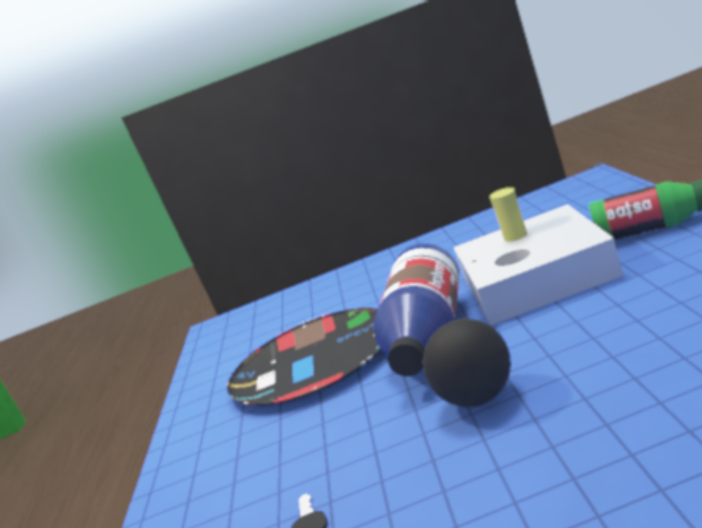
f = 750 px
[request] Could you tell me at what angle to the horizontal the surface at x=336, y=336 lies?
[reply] 0°
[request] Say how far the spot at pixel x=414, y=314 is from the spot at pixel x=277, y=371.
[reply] 20.1 cm
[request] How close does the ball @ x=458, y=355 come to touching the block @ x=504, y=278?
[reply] 9.2 cm
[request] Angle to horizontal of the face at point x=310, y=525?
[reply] 2°
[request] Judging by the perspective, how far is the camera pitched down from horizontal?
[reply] 17°
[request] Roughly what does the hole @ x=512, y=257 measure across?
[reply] 3.6 cm
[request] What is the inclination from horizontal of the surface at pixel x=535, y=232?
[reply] 1°
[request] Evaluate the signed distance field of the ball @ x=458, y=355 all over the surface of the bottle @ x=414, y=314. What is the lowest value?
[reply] 1.3 cm
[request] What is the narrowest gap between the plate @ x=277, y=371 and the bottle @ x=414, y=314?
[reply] 0.7 cm
